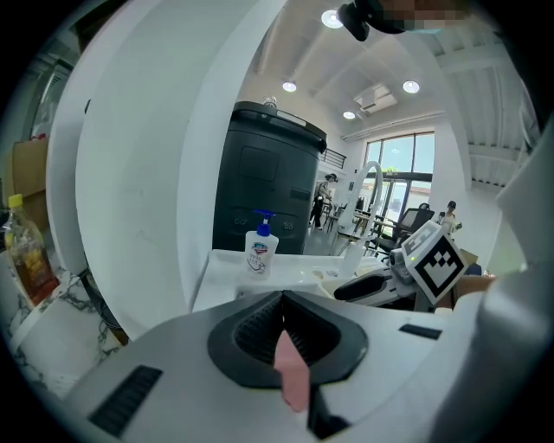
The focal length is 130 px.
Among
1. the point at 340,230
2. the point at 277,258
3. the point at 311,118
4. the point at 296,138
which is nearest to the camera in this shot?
the point at 277,258

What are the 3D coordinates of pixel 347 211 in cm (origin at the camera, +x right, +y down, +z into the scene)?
(13.8, -2.6, 24.5)

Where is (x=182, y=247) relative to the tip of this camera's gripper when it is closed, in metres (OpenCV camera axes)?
(-0.138, -0.023, 0.042)

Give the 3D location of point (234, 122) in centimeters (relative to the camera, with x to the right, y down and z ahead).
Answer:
(-18.1, -41.2, 43.4)

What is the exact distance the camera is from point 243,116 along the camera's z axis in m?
0.42

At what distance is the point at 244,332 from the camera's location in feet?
0.18

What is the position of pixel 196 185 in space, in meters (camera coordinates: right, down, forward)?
(-0.128, -0.061, 0.181)

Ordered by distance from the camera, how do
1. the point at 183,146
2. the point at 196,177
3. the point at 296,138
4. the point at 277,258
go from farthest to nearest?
1. the point at 296,138
2. the point at 277,258
3. the point at 196,177
4. the point at 183,146

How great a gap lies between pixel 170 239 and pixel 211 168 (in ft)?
0.59

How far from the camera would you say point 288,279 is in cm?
33.2

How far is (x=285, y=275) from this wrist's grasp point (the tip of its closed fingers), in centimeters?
25.0

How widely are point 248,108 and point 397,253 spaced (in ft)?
1.95

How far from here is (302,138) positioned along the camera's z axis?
0.52m

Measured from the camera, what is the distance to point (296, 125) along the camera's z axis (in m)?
0.45

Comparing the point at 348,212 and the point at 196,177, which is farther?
the point at 348,212

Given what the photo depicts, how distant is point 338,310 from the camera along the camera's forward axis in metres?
0.07

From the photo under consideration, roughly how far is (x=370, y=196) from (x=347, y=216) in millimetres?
6030

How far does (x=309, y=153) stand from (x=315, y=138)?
74mm

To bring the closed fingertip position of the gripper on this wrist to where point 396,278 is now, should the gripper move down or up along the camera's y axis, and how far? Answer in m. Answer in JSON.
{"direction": "down", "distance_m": 0.025}

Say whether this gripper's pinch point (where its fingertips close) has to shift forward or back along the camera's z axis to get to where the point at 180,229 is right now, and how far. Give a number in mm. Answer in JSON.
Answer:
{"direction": "forward", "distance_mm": 33}

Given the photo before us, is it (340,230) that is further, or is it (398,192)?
(398,192)

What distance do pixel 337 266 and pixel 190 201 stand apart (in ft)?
1.55

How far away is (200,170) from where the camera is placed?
182mm

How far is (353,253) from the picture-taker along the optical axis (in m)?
0.39

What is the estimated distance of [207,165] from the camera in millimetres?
211

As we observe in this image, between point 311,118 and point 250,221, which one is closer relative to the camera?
point 250,221

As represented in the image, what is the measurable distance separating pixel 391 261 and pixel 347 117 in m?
6.72
